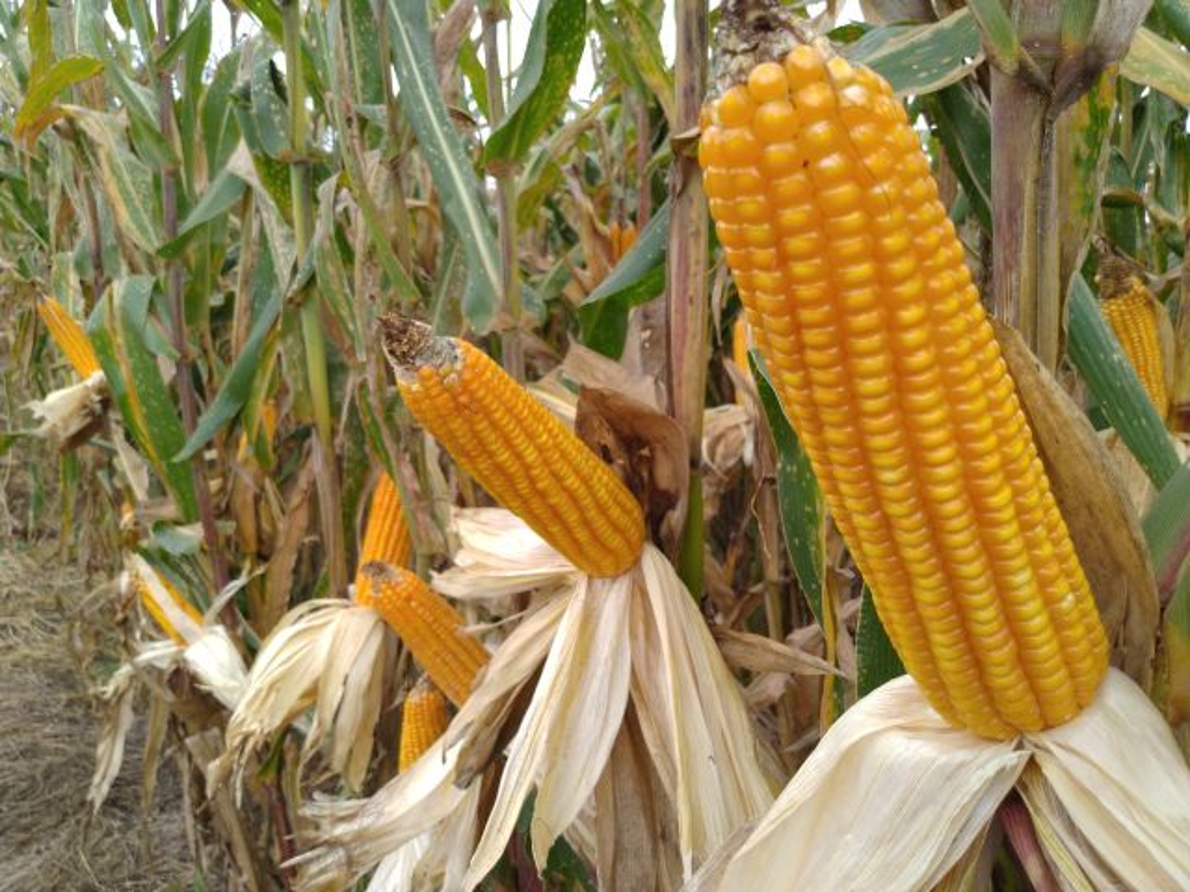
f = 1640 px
camera to the corn husk near (318, 681) distance pls
No need to be exact.
Answer: 0.94 metres
Is the corn cob near (900, 387) small enough across to fit a 0.03 metres opening?
Answer: no
Actual length of the corn cob near (900, 387), please. No need to be exact.
Answer: 0.20 metres
Check which of the green corn leaf near (793, 495) and the corn cob near (900, 387) is farther from the camera.
Answer: the green corn leaf
In this picture, how far from the camera is the withered leaf near (1090, 511)? No need to be exact.
Answer: 0.50 metres
